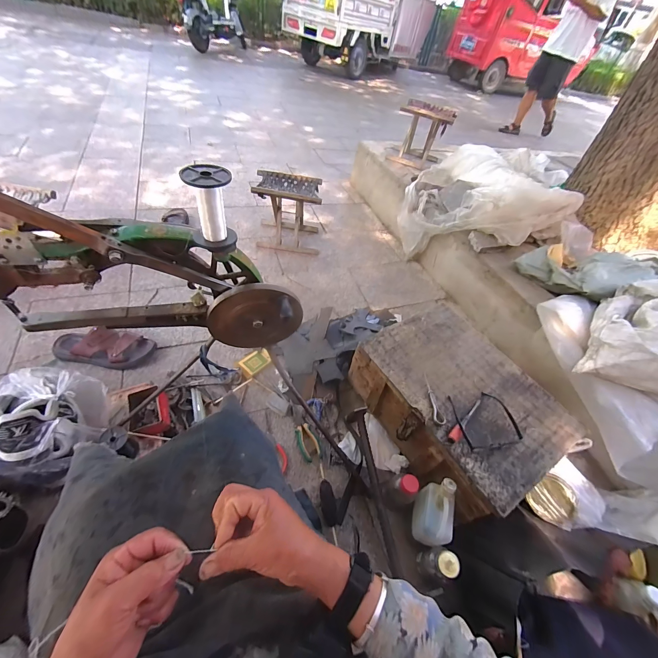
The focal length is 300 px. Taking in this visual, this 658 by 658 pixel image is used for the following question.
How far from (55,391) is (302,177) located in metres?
1.21

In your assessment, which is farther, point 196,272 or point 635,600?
point 635,600

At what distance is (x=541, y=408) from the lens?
77.0 centimetres

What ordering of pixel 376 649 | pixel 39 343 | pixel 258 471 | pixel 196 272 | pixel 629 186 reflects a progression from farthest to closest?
pixel 629 186 → pixel 39 343 → pixel 196 272 → pixel 258 471 → pixel 376 649

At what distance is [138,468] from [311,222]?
4.844 ft

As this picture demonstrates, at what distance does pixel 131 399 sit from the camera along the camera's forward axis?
836 millimetres

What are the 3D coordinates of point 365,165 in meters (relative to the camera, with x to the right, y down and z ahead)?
(0.221, -0.998, 1.864)

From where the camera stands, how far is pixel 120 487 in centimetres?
39.5

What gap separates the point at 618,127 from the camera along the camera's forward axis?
122.6 centimetres

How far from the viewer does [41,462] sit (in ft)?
2.25

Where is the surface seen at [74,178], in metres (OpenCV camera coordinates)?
(-1.515, -0.894, 1.814)

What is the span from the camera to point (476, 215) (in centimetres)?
121.1

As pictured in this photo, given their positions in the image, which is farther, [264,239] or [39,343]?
[264,239]

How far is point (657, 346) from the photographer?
76.5cm

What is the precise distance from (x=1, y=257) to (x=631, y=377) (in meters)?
1.28

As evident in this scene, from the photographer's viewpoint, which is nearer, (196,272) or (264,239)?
(196,272)

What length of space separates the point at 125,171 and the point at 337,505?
7.239 feet

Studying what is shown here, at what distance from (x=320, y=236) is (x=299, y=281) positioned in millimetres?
404

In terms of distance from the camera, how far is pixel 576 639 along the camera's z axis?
52.1 centimetres

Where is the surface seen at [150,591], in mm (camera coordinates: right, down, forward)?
(-155, 227, 264)

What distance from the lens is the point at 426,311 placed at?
3.119 feet

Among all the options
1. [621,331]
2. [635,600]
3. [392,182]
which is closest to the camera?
[635,600]

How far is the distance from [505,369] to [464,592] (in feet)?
1.73
